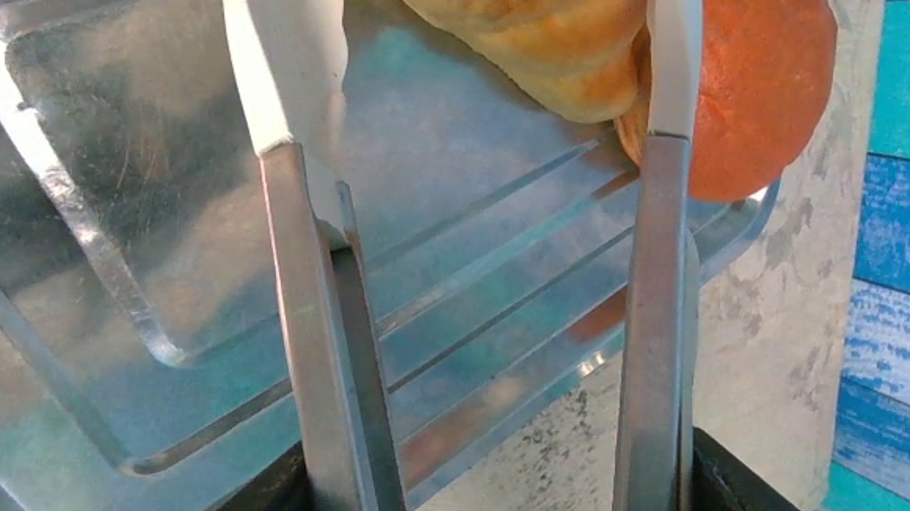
Pulling the round brown bun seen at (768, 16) to centre it in the picture: is the trailing edge its right or left side?
=> Right.
If this photo were flipped horizontally, would the round brown bun appear on the left or right side of the gripper?
=> Left.
With the least rotation, the arm should get the grey metal tray seen at (143, 402) off the edge of the image. Should the camera yaw right or left?
=> Right.
Between saying the grey metal tray seen at (143, 402) is on the photo's right and saying it is on the photo's left, which is the mistake, the second or the first?
=> The first.
